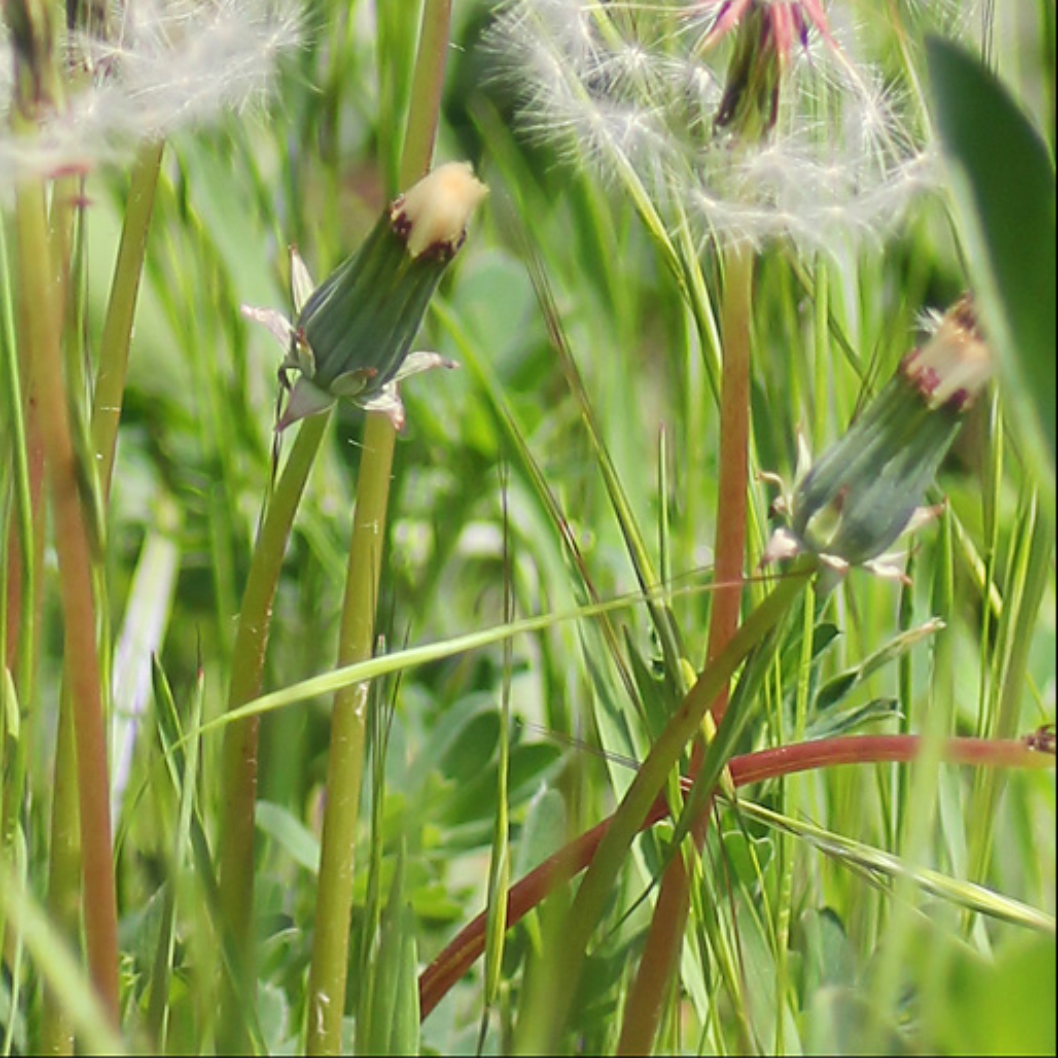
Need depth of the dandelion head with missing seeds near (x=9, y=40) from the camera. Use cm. The camera is 23.1 cm from the dandelion head with missing seeds near (x=9, y=40).
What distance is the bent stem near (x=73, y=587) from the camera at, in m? I'd say 0.225 m.
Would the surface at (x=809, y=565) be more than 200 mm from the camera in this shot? yes
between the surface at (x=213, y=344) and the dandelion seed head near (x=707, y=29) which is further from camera The surface at (x=213, y=344) is the farther one.
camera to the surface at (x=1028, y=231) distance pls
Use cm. Approximately 22.4 cm.
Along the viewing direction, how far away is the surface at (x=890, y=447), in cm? The surface at (x=890, y=447) sits about 23.6 cm away.
